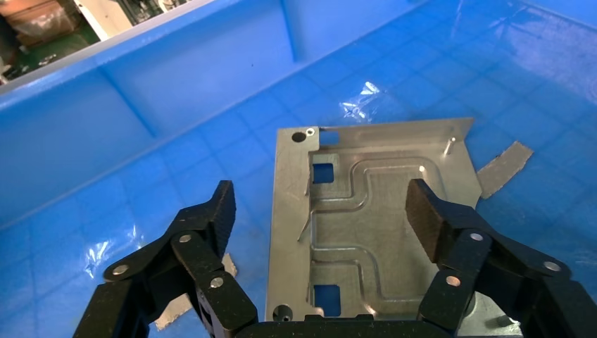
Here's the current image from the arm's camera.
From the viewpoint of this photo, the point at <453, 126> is 201 millimetres away.
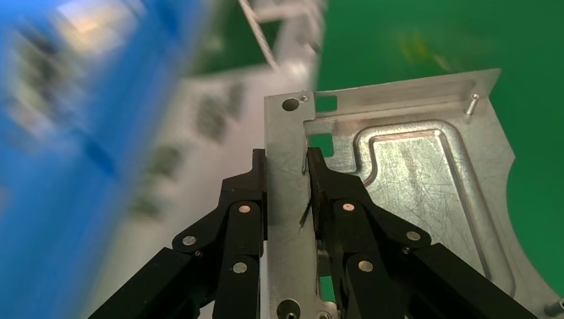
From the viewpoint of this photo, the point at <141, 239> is 654 millimetres away.
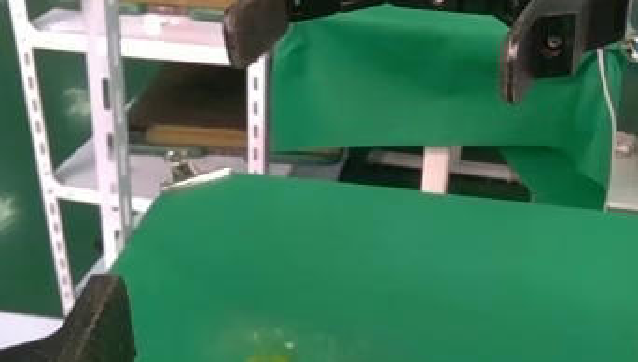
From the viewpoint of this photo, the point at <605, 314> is 640 millimetres away.
